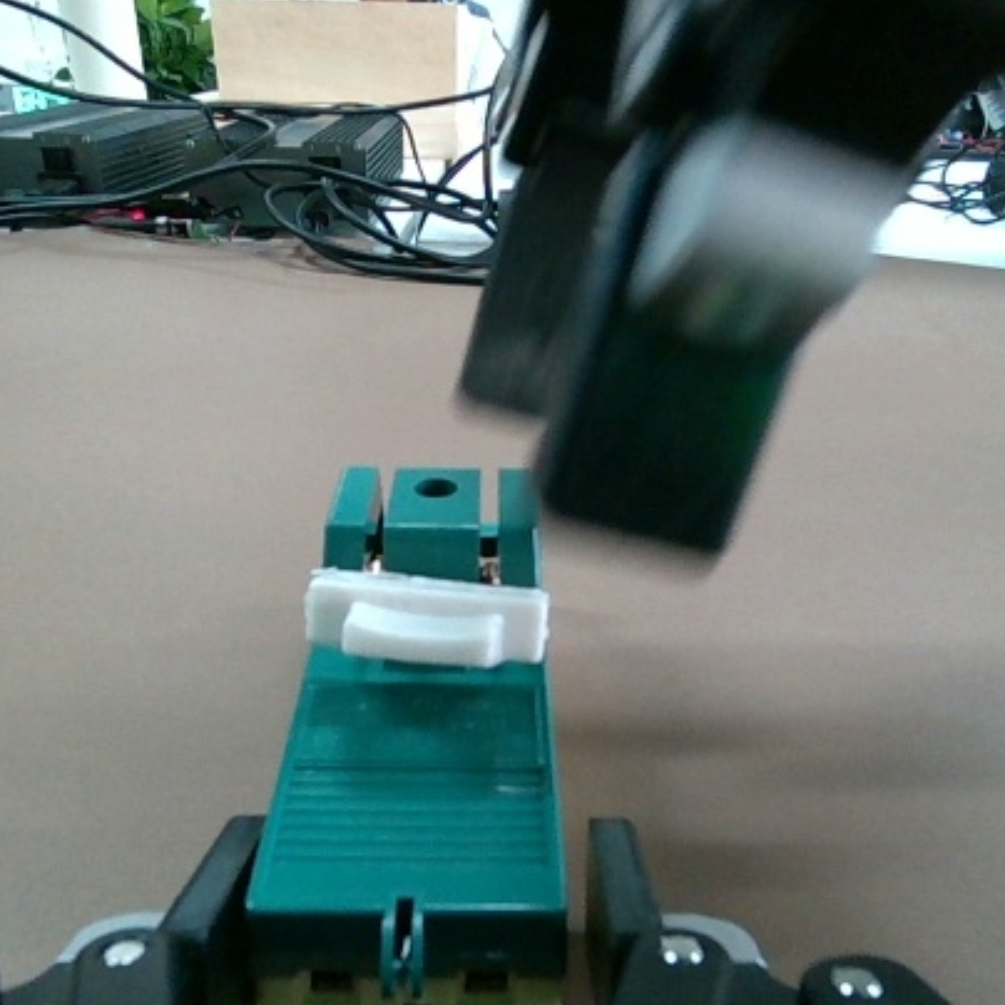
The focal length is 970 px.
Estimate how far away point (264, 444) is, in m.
0.33
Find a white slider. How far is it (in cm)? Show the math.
Position in the image: (406, 618)
Endpoints: (307, 607), (545, 633)
Apparent span = √((545 − 307)² + (633 − 607)²) = 239 px
Real span ≈ 3.8 cm
Distance = focal length × real span ÷ apparent span = 970 × 3.8 ÷ 239 = 15.4 cm
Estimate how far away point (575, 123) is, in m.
0.17
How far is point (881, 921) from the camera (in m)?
0.16
